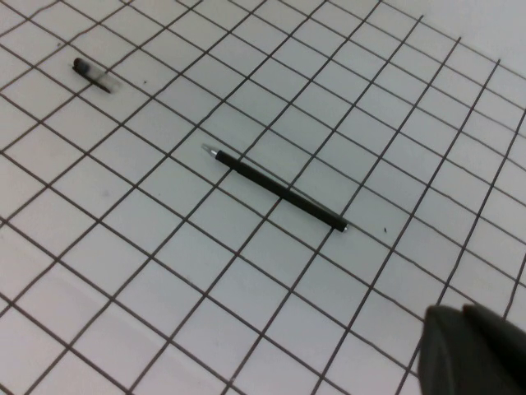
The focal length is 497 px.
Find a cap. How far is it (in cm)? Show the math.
Position in the image: (93, 73)
Opposite edges: (73, 61), (117, 90)
Apparent span = sqrt((117 - 73)^2 + (90 - 61)^2) = 53 px
Physical span: about 4.6 cm
Distance from the camera = focal length * physical span / apparent span = 497 * 4.6 / 53 = 43.1 cm
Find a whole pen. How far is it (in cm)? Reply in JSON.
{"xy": [277, 187], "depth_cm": 42.2}
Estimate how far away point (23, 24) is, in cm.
46.7
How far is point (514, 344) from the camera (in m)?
0.095
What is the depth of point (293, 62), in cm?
50.4
